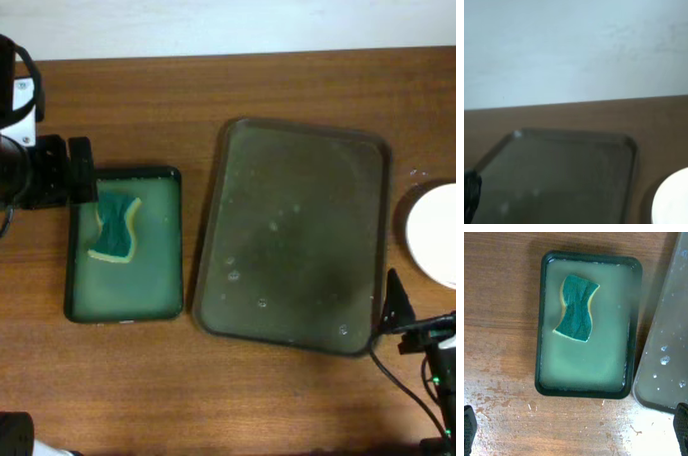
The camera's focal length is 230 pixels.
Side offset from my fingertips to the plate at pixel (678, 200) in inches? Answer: right 5.1
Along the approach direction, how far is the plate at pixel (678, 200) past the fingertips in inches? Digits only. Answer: 6.1
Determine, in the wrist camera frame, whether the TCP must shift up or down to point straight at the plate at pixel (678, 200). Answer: down
